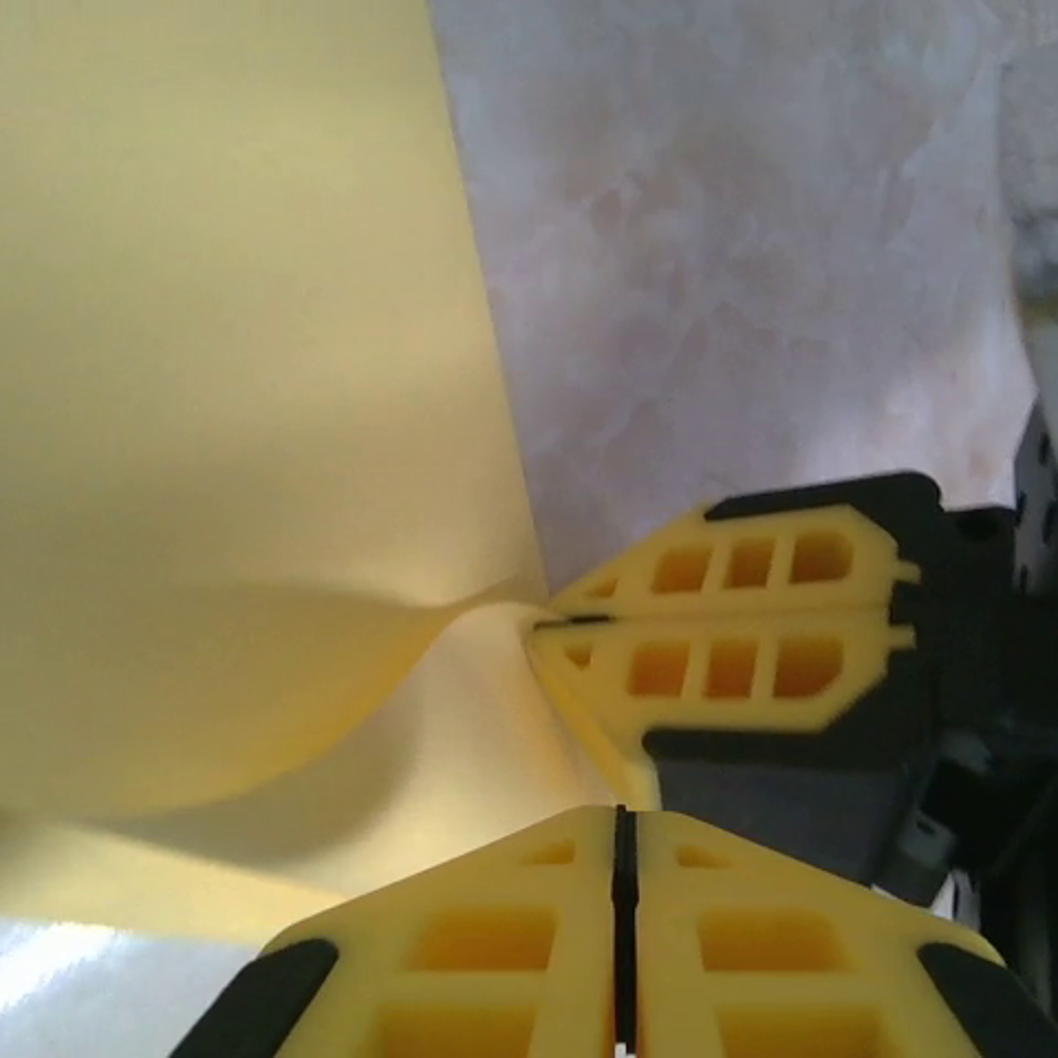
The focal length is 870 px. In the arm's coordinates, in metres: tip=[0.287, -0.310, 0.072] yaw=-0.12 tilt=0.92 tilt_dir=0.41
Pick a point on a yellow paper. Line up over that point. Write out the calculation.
Yellow paper: pixel (225, 452)
Where the gripper would land: (348, 751)
Gap right in the image ≈ -0.018 m
Gap up in the image ≈ 0.044 m
Image right, in the arm's axes = (cos(yaw), sin(yaw)) = (cos(-0.12), sin(-0.12)) = (0.993, -0.120)
Image up, in the arm's axes = (-sin(yaw), cos(yaw)) = (0.120, 0.993)
Move = gap right × image right + gap up × image up = -0.018 × (0.993, -0.120) + 0.044 × (0.120, 0.993) = (-0.013, 0.046) m
New position = tip + move = (0.287, -0.310) + (-0.013, 0.046) = (0.274, -0.264) m
Length of the move = √((-0.013)² + 0.046²) = 0.048 m
Already lined up (within 0.02 m)? 0.048 ≥ 0.02, so no
